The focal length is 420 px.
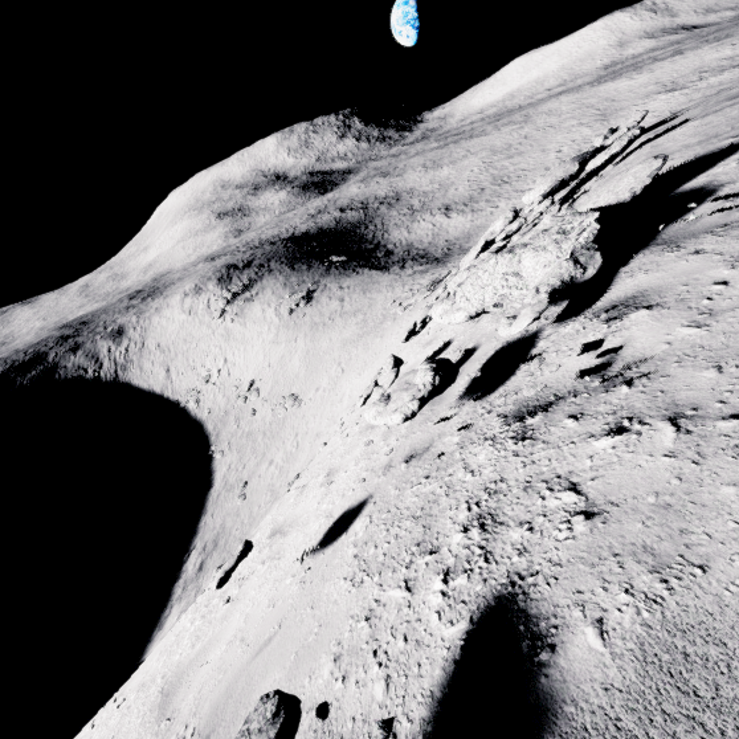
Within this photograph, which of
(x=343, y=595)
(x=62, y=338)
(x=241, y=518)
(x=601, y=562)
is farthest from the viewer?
(x=62, y=338)

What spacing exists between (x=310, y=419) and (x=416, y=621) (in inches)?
1440

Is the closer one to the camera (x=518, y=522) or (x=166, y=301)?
(x=518, y=522)

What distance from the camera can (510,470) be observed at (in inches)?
101

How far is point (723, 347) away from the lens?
216 cm

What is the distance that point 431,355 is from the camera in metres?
8.07

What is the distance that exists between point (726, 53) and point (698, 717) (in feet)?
300

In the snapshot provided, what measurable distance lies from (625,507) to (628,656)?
577mm

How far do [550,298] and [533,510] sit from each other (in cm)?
212

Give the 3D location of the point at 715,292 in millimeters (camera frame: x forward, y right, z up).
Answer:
(2629, 2186, 491)

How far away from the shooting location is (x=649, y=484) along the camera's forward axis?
1.70 m

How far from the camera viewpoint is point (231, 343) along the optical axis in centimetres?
5994

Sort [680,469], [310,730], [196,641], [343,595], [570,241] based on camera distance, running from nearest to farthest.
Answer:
1. [680,469]
2. [310,730]
3. [343,595]
4. [570,241]
5. [196,641]

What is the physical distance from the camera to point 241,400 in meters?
52.5

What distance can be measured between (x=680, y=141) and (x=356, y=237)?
70920mm

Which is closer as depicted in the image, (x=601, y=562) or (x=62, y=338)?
(x=601, y=562)

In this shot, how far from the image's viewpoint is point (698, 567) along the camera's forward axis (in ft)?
4.44

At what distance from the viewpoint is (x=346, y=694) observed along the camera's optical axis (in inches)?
83.0

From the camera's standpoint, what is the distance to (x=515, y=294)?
4.38 meters

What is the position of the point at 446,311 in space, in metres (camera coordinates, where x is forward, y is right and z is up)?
(5.66, 1.04, 0.78)

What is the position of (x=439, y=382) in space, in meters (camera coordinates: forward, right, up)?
(3.71, 0.61, -0.11)

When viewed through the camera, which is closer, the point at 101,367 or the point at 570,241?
the point at 570,241

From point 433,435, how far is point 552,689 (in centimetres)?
290
